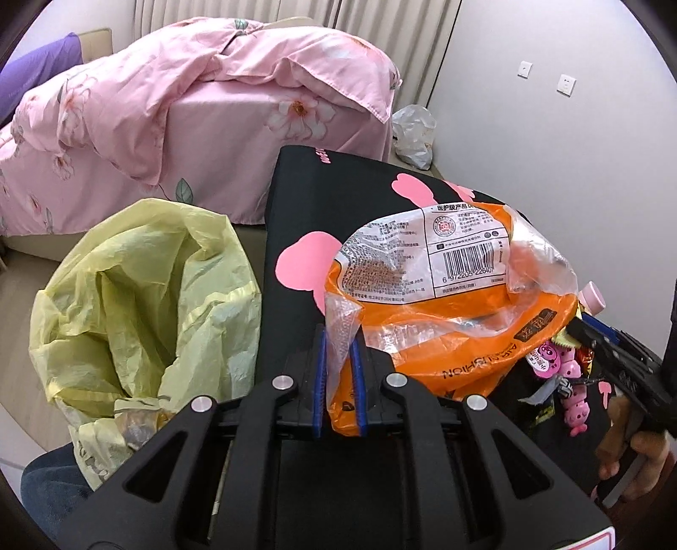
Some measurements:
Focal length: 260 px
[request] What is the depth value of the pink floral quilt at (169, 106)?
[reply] 30.4 centimetres
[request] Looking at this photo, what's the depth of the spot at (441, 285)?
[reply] 14.1 centimetres
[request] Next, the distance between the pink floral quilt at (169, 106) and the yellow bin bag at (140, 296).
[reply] 32.6 centimetres
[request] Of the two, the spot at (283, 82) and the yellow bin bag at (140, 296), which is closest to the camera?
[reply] the yellow bin bag at (140, 296)
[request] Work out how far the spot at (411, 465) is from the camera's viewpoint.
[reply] 4.6 centimetres
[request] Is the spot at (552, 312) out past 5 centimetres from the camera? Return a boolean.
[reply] true
